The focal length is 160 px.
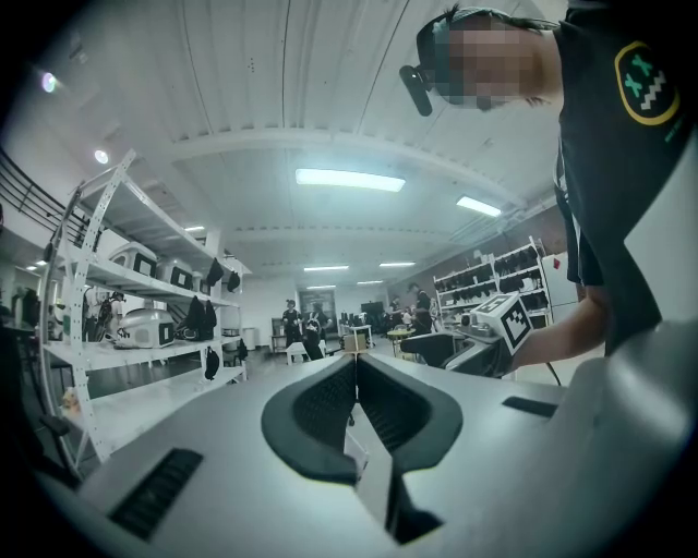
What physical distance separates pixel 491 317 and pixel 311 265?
4.76 m

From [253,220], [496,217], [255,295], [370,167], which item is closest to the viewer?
[370,167]

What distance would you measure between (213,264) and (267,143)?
124.5cm

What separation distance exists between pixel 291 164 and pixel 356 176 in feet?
2.61

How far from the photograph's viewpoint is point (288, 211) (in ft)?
8.15

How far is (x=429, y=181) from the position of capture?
2072 mm

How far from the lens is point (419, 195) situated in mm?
2372

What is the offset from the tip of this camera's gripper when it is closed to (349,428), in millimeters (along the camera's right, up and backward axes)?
(-16, -1560, -1259)

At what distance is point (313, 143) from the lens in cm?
125.2

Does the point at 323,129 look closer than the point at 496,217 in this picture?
Yes

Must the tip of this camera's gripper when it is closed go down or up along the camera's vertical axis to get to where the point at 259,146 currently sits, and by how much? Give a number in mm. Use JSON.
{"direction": "up", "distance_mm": 1233}

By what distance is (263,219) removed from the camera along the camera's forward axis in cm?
255.3

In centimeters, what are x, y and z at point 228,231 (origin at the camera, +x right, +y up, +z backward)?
(-228.1, 84.6, -261.8)

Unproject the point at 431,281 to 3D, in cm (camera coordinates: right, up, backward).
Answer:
(262.8, -16.7, -501.5)

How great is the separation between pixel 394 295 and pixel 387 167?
408.6 cm

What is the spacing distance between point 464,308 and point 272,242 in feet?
16.23

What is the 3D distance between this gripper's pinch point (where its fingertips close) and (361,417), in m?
2.16

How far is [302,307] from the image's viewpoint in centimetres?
483.8

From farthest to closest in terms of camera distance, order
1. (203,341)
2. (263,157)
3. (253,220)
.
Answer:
(253,220) > (263,157) > (203,341)

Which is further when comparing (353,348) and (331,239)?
(353,348)

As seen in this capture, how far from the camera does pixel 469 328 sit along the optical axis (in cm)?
22.5

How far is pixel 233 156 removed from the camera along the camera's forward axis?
4.352ft

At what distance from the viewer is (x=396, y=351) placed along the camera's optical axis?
11.501 feet

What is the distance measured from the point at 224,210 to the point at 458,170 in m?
3.45

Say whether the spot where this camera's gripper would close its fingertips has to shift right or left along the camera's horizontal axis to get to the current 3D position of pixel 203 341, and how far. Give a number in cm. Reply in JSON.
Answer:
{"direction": "left", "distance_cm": 135.6}

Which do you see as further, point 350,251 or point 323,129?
point 350,251

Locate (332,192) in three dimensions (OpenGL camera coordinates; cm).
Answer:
(-25.9, 120.7, -219.1)
